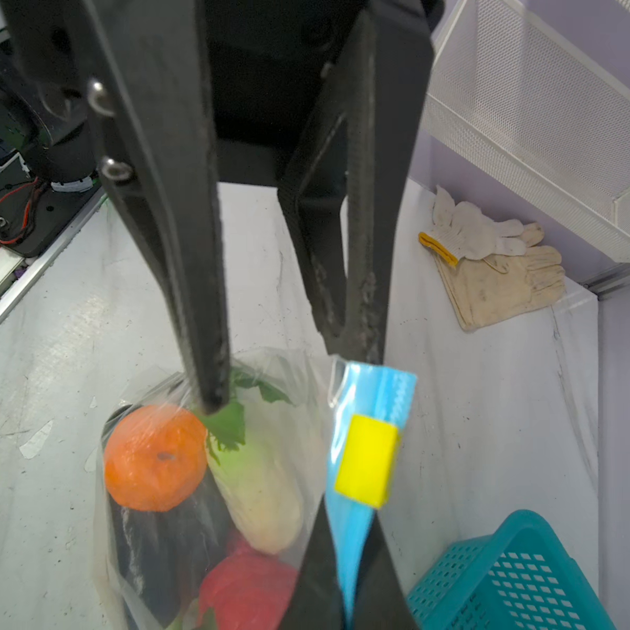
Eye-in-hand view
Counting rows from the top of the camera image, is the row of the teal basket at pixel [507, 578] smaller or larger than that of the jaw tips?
larger
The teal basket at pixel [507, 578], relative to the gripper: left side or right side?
right
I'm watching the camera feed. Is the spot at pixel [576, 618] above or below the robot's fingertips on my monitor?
below
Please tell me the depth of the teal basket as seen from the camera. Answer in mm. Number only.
357
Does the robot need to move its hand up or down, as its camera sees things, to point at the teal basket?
down
